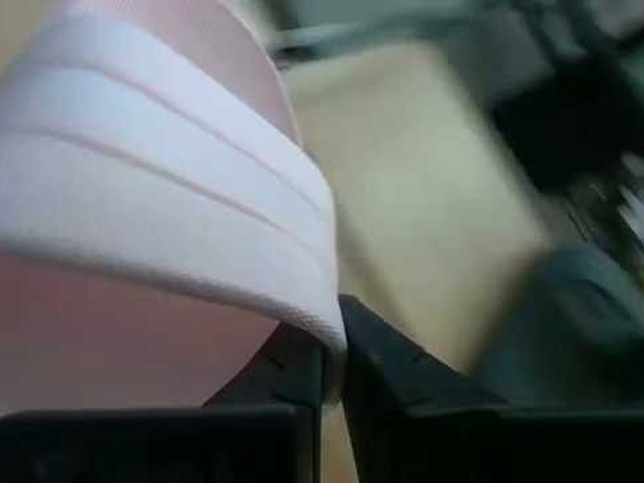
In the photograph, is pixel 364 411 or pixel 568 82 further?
pixel 568 82

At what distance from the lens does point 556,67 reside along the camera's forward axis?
234.0cm

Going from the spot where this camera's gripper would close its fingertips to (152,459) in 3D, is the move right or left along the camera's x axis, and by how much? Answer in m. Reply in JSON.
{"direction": "left", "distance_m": 0.017}

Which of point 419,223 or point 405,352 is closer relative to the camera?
point 405,352

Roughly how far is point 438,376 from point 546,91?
271.3 cm

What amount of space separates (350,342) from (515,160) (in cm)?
275.0

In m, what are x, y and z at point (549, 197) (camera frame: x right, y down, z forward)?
(1.298, -0.250, 2.572)

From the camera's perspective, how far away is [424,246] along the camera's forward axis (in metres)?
0.287

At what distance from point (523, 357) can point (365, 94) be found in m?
0.203

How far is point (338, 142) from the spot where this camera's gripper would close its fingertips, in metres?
0.187

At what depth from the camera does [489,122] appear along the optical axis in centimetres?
257.6

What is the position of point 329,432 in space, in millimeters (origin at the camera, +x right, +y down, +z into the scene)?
(6, 159, 364)

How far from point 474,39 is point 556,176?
1.032 m

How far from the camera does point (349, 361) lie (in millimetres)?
87

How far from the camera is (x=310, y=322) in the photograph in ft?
0.275

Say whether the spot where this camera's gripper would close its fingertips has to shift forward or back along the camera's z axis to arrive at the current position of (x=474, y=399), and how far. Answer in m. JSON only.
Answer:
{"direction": "back", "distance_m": 0.048}

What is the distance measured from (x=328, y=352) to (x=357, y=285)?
0.164m

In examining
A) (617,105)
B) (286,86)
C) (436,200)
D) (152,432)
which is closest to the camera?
(152,432)

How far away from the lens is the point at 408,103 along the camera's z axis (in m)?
0.337

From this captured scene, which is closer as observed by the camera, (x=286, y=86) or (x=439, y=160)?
(x=286, y=86)

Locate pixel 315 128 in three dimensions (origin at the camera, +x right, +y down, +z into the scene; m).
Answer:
(-0.004, -0.070, 0.270)

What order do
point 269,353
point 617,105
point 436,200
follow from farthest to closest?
point 617,105, point 436,200, point 269,353

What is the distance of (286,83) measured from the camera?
10.63 inches

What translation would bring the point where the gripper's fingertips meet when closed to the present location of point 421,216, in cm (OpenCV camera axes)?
(6.3, -3.5, 18.7)

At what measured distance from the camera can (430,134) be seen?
33.9 centimetres

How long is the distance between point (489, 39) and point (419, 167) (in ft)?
10.068

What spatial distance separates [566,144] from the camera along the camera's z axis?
7.848ft
